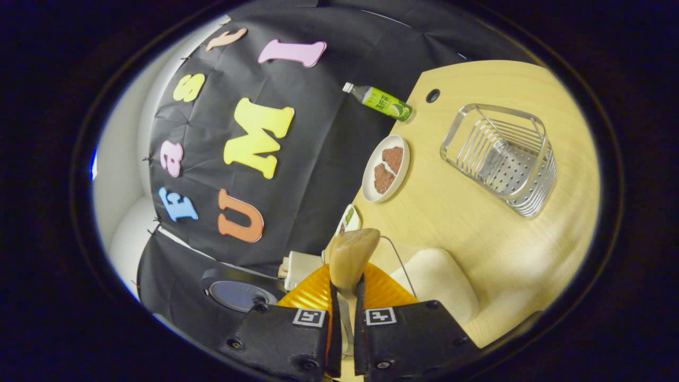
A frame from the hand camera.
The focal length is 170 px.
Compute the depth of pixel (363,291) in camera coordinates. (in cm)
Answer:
8.8 centimetres
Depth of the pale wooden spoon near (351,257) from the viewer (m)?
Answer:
0.095 metres
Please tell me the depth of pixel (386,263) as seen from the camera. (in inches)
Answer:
12.6 inches
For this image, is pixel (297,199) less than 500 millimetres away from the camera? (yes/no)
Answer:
no
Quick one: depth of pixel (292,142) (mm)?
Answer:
668 millimetres
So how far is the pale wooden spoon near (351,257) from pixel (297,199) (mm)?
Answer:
716 millimetres
